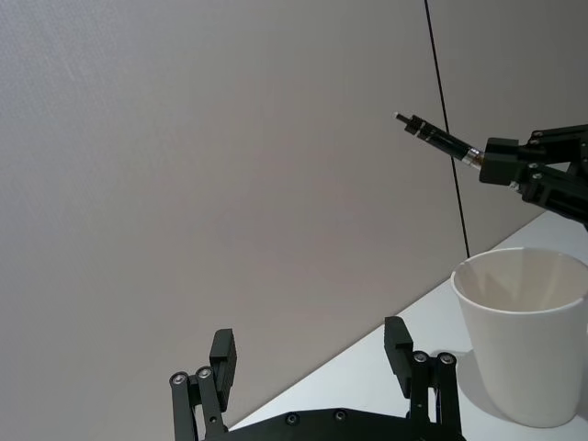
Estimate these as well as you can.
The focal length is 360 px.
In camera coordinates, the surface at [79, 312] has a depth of 11.4 inches.
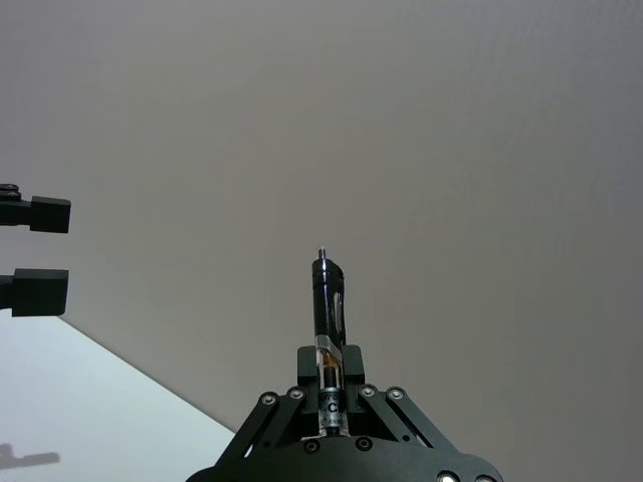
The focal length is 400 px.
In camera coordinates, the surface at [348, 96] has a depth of 12.9 inches.
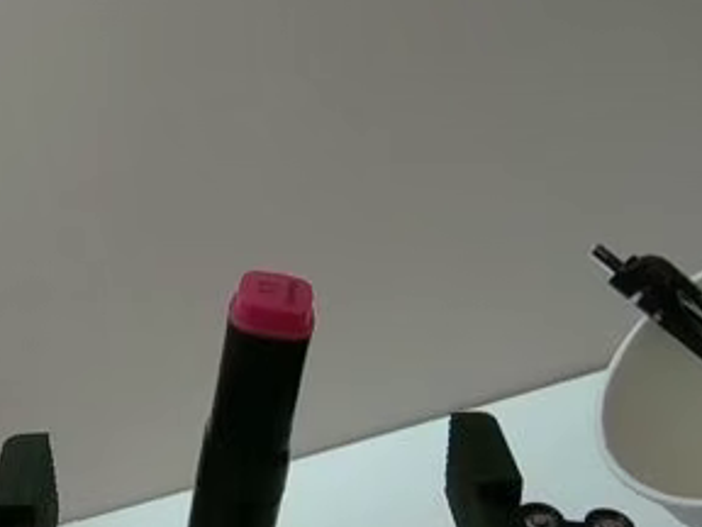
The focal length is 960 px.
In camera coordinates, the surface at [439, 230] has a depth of 18.9 inches.
